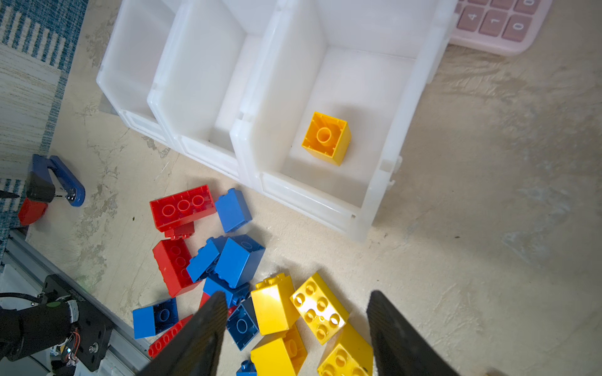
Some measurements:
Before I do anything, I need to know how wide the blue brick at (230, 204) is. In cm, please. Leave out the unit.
3.6

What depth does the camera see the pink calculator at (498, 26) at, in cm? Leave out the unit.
17.0

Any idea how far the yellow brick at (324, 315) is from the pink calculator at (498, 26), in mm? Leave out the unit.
270

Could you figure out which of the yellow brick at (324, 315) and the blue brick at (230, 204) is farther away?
blue brick

